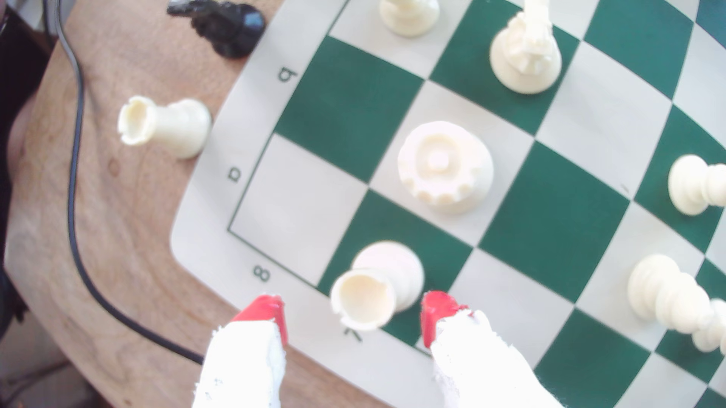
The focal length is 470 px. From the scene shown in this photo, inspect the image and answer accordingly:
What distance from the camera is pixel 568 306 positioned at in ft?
0.43

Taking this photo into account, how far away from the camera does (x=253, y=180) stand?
150 mm

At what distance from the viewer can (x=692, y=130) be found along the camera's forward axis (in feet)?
0.39

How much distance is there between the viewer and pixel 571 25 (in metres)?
0.13

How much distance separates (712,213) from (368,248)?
11.8cm

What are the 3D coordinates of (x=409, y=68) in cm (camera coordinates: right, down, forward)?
(0.9, -4.4, 13.8)

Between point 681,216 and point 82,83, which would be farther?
point 82,83

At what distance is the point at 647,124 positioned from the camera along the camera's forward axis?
0.402 ft

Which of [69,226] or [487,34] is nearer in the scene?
[487,34]

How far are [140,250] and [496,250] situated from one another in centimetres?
13.3

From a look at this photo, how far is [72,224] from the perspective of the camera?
0.16 meters

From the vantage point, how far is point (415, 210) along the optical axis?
139 millimetres

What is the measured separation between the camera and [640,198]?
125 mm

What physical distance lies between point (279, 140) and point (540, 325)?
102mm

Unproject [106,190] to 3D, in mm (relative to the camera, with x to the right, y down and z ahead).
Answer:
(-117, -10, 166)

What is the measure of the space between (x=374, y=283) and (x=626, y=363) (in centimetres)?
9.0

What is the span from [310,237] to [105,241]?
0.324 ft

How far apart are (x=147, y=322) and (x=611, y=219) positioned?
0.579 feet

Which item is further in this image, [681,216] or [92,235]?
[92,235]

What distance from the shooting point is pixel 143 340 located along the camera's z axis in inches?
6.56

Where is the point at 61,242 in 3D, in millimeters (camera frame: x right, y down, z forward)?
(-157, 14, 176)
